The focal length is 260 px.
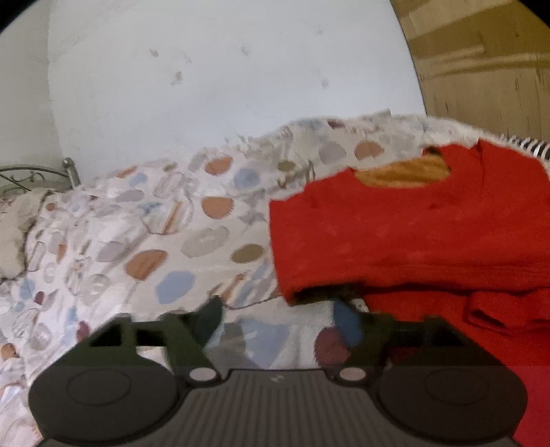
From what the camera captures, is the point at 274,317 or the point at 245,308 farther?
the point at 245,308

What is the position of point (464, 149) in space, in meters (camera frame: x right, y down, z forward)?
(0.341, -0.163, 0.353)

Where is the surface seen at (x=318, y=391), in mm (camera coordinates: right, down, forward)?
(10, 37, 53)

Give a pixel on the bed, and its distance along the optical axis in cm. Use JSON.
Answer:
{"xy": [144, 240], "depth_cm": 34.6}

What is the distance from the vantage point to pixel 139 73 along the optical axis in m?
1.126

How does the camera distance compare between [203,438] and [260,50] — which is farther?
[260,50]

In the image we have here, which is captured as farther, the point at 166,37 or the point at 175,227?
the point at 166,37

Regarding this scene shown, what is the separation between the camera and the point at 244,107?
4.145ft

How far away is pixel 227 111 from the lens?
126.8 cm

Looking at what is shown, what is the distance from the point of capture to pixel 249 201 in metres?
0.411

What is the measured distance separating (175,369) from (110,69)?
71.91 inches

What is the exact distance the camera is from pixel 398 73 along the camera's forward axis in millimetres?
1172

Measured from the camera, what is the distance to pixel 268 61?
1.162m

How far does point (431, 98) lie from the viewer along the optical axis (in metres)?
1.139

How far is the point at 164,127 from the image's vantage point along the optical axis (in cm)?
127.7

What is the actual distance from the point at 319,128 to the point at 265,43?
1.014 metres

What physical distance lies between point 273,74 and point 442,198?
50.98 inches

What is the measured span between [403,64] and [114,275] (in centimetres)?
171.5
